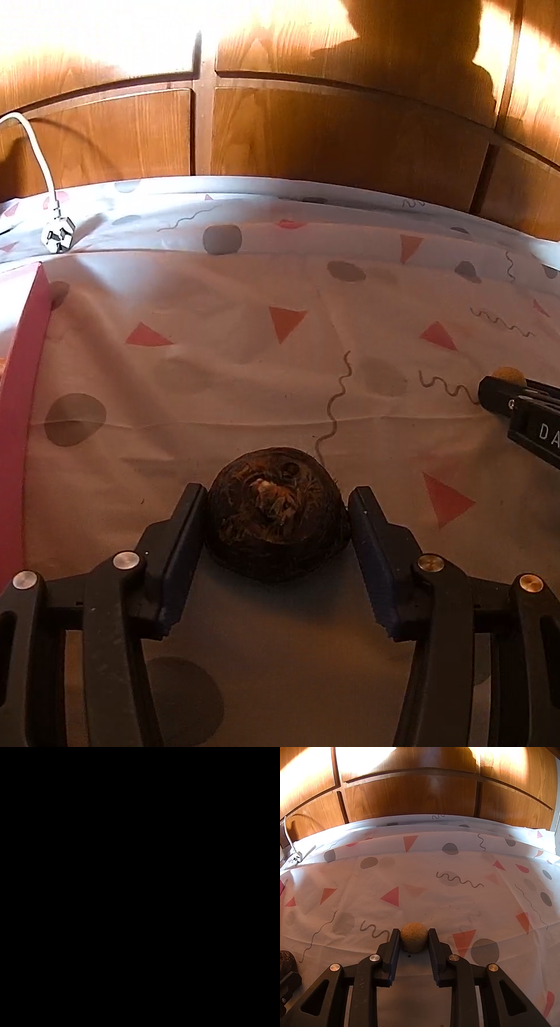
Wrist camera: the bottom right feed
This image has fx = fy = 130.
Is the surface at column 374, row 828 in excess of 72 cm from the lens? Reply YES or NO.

NO

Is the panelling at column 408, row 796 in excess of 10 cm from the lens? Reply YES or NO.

YES

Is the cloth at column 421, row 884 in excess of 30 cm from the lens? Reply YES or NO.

NO

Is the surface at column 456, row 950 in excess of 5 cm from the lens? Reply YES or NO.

YES

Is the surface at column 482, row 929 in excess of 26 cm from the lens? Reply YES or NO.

NO

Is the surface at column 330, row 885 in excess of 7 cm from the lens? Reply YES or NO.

YES

